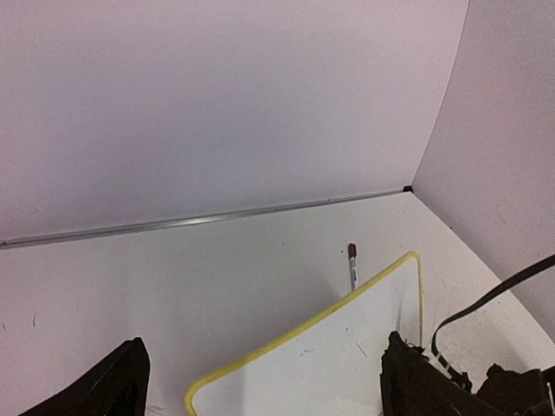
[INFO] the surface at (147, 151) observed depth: 0.53 meters
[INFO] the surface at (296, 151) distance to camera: 0.66 meters
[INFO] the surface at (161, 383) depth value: 0.35 meters
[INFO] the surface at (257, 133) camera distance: 0.60 meters
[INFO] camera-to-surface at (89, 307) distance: 0.41 meters
